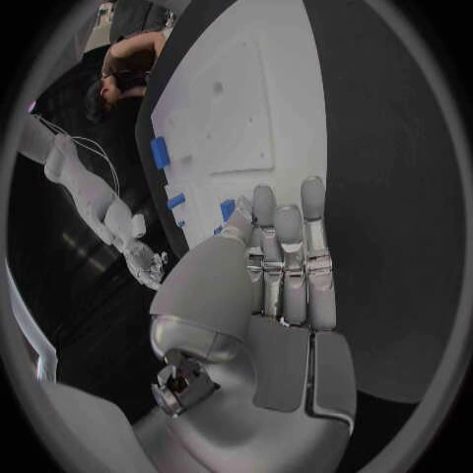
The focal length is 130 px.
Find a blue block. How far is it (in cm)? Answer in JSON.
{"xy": [158, 145], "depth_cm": 24.6}
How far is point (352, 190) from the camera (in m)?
0.087
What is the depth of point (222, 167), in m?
0.164
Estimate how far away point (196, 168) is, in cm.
21.6
